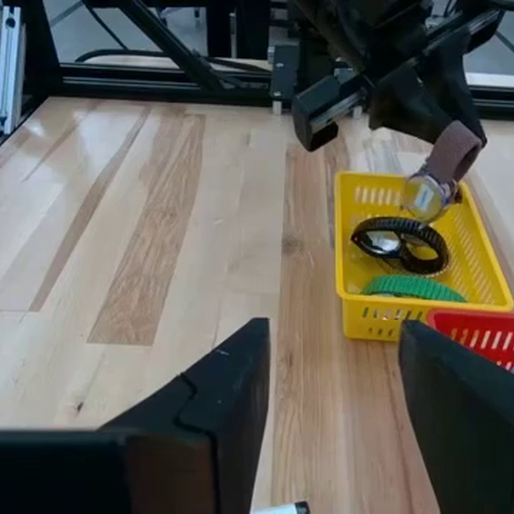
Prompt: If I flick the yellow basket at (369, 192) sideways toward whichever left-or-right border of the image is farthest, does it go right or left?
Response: left

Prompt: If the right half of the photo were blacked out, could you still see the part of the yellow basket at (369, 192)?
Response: no

